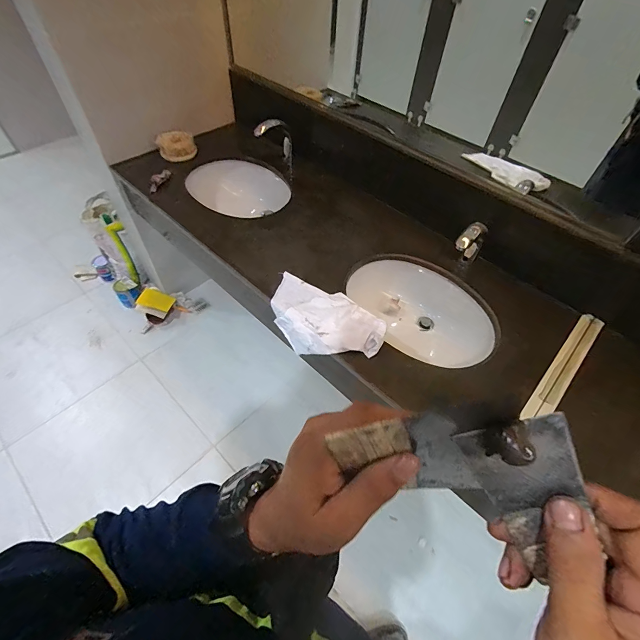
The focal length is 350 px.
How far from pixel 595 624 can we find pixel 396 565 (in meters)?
1.409

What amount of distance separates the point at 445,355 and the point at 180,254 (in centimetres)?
141.2

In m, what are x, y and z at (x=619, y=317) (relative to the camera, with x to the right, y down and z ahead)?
(0.930, -0.009, 1.083)

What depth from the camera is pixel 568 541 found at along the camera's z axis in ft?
0.572

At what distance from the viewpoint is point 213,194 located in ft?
4.589

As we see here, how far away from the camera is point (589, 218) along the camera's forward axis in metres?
1.701

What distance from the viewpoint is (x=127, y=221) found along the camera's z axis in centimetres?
166.3

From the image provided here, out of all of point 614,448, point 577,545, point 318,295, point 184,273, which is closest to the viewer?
point 577,545

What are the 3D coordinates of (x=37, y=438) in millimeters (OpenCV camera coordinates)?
(-1227, 515, 1513)

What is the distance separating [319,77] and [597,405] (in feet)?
6.667

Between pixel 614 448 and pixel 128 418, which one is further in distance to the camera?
pixel 128 418

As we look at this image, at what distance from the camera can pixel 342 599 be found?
119.5 cm

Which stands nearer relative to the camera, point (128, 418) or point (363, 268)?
point (363, 268)

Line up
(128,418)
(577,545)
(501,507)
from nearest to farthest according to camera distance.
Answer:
(577,545)
(501,507)
(128,418)

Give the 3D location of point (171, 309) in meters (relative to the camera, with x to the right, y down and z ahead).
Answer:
(-0.813, -0.058, 1.901)

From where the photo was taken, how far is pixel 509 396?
0.819 metres

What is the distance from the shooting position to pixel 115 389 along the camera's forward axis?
165.6cm

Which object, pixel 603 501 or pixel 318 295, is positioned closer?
pixel 603 501

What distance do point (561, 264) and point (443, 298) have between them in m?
0.424

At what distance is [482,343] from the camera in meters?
1.075

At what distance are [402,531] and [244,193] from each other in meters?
1.495

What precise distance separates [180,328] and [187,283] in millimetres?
256

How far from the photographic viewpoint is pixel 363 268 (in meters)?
1.130
